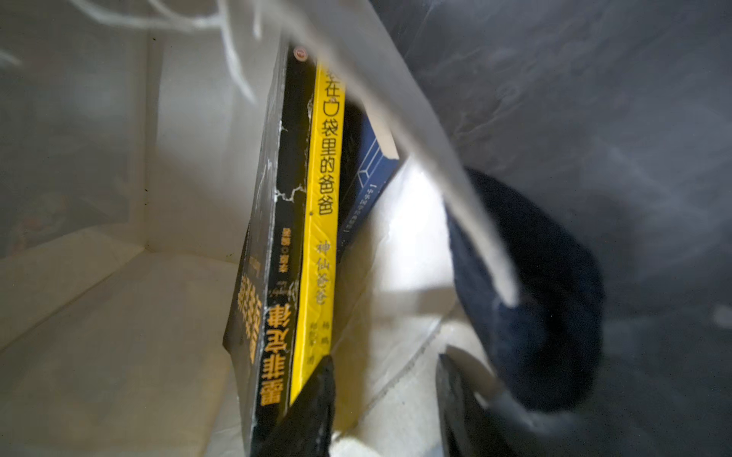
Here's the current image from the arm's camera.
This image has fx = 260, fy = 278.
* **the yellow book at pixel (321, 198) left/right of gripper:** Left.
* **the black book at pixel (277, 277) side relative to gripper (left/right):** Left.
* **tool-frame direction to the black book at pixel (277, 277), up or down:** Up.
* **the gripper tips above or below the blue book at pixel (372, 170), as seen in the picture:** Below.
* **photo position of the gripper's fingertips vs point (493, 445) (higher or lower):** Higher.
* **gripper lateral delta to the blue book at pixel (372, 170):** 0.1 inches left.
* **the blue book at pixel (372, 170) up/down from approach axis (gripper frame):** 2.3 inches up.
